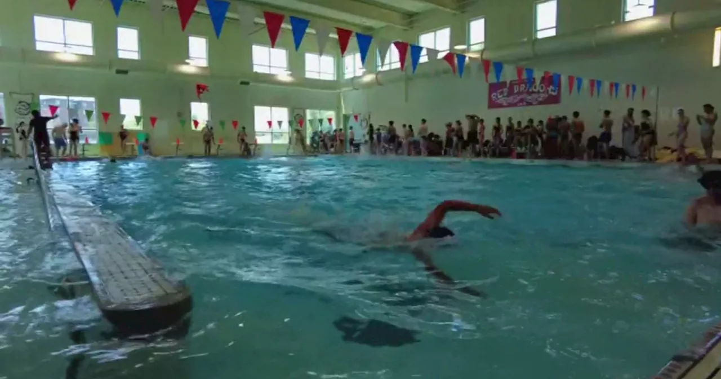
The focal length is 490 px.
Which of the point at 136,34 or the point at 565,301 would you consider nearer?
the point at 565,301

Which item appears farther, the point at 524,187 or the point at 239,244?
the point at 524,187

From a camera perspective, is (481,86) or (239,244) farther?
(481,86)

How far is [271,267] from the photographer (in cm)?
313

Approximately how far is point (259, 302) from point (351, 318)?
19.9 inches

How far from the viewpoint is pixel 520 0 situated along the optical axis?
16.6 metres

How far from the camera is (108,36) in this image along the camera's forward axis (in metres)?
18.9

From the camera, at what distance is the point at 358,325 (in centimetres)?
218

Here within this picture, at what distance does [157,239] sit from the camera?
3.95 meters

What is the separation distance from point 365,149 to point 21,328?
19467 millimetres

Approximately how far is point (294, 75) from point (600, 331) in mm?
21539

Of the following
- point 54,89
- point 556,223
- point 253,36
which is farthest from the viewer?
point 253,36

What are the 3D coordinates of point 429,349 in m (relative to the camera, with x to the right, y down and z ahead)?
(0.27, 0.62, 1.93)

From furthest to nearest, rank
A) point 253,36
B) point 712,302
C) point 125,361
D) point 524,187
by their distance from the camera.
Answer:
point 253,36 → point 524,187 → point 712,302 → point 125,361

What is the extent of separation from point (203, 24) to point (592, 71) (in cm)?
1536

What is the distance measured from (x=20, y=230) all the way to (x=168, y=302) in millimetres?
2920

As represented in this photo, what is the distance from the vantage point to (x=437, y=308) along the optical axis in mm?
2342

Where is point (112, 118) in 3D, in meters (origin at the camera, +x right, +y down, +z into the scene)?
(-9.71, -2.79, 19.30)

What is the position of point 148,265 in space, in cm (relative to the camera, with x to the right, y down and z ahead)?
(-101, 36, 236)

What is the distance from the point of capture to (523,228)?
178 inches

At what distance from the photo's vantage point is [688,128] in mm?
12938

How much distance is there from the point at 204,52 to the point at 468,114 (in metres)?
11.6

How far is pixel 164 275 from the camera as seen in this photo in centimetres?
221
